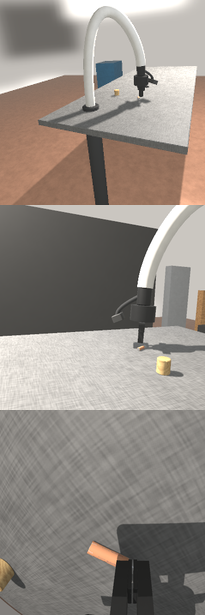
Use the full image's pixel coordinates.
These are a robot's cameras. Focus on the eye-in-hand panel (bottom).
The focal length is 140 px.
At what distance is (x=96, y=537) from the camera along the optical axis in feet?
0.349

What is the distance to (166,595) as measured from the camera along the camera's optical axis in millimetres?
122

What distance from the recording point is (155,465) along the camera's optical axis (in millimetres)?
75

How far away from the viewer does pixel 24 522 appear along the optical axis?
0.391 feet

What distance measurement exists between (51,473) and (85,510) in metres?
0.035

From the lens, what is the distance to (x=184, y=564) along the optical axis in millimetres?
100

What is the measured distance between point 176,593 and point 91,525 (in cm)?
11.0

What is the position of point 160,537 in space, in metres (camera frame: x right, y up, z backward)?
(0.040, -0.018, -0.094)

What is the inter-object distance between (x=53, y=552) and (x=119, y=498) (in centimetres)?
8.2

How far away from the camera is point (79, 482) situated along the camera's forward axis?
91 mm

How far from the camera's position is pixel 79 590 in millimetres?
146

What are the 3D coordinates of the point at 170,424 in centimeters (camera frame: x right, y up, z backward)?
(3.5, 4.9, -6.3)

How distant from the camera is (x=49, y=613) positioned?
0.709ft

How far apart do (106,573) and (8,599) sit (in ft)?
1.028

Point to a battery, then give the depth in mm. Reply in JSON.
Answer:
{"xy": [106, 554], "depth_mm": 100}
